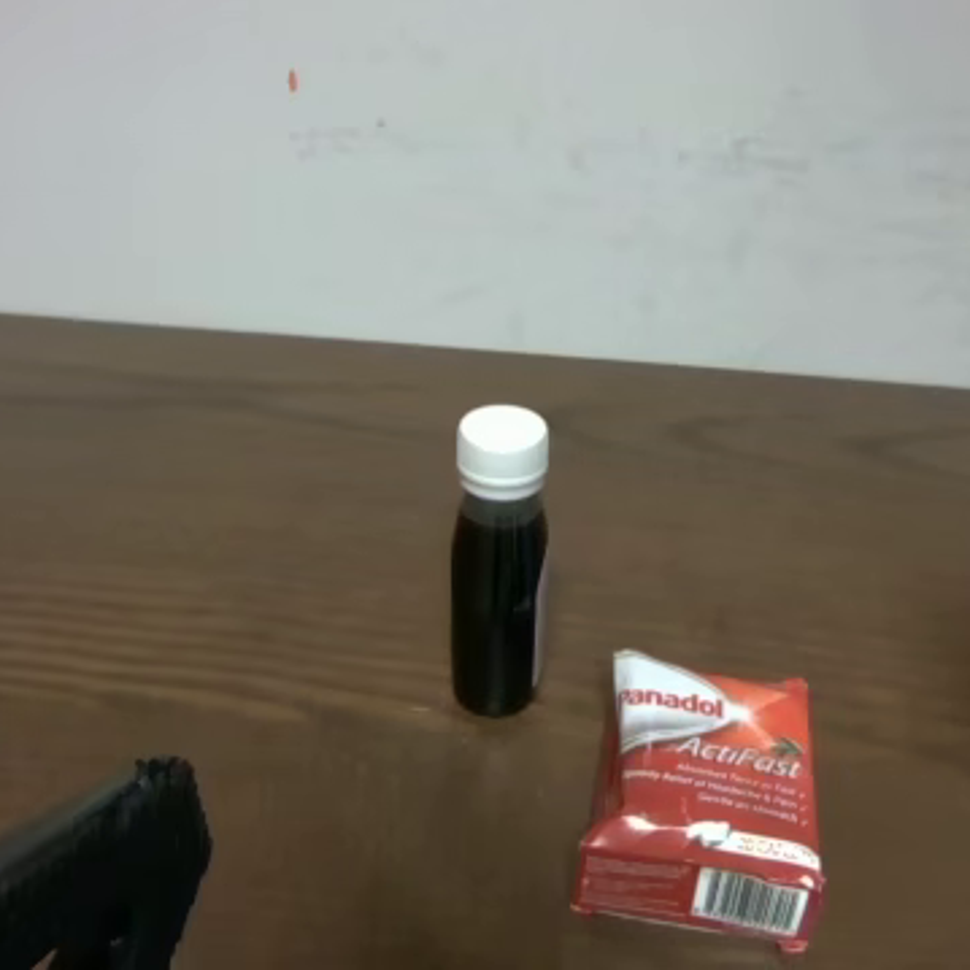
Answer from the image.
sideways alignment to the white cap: left 3 centimeters
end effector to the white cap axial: 19 centimeters
